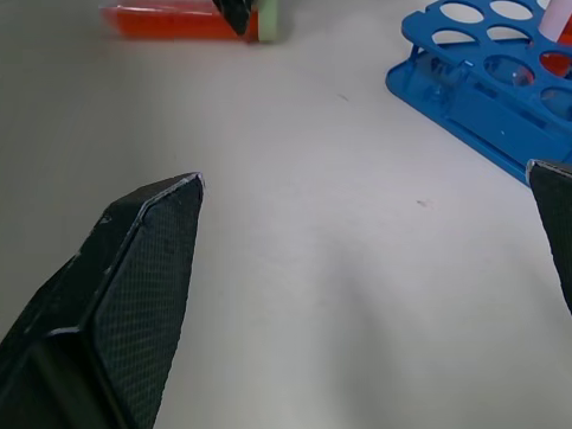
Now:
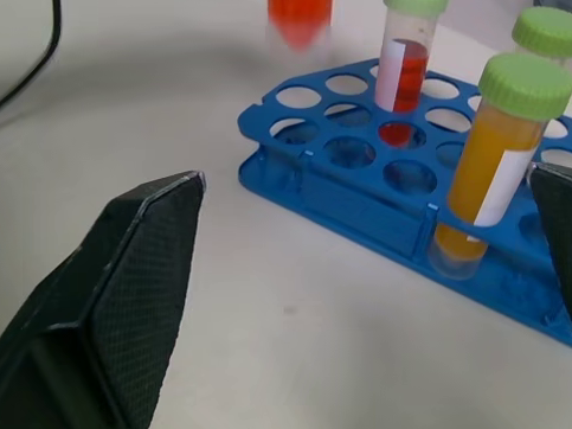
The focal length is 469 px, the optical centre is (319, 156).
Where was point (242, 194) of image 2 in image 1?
[386, 96]
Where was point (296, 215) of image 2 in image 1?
[437, 124]
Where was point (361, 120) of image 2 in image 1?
[521, 45]
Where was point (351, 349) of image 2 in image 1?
[476, 247]
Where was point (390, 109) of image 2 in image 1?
[554, 40]
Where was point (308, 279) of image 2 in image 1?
[442, 181]
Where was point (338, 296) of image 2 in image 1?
[469, 202]
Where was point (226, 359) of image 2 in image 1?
[363, 227]
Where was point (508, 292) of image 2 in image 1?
out of view
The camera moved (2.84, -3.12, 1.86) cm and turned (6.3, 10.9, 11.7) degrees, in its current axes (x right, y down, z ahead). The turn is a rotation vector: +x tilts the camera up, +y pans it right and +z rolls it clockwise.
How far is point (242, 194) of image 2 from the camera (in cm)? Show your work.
Match in image 1: (386, 96)
Lens distortion: small
Without the rotation = (386, 96) rotated by (-6.3, -10.9, -11.7) degrees = (289, 145)
Disparity in y = 145 - 194 = -49 px
Pixels from centre = 145 - 156 = -11 px
Depth = (focal length × move down - pixels from centre × move ahead) / disparity = (469 × (-3.12) - (-11) × 1.86) / (-49) = (-1463.28 - (-20.46)) / (-49) = -1442.82 / (-49) = 29.4 cm
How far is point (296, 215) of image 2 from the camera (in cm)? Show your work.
Match in image 1: (437, 124)
Lens distortion: small
Without the rotation = (437, 124) rotated by (-6.3, -10.9, -11.7) degrees = (342, 162)
Disparity in y = 162 - 215 = -53 px
Pixels from centre = 162 - 156 = 6 px
Depth = (focal length × move down - pixels from centre × move ahead) / disparity = (469 × (-3.12) - 6 × 1.86) / (-53) = (-1463.28 - 11.16) / (-53) = -1474.44 / (-53) = 27.8 cm
